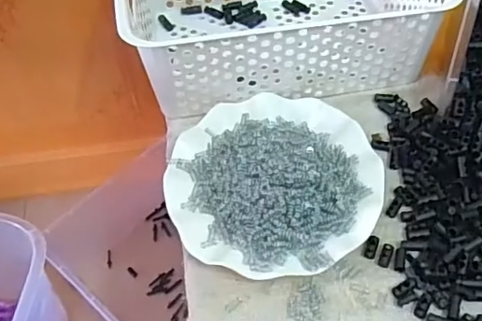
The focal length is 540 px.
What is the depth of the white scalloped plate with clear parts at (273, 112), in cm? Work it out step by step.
Opposite edges: (163, 187), (384, 187)
Real size ≈ 18.9 cm
Size in pixels = 384 - 163 = 221 px
Depth = focal length * real size / size in pixels = 540 * 18.9 / 221 = 46.2 cm
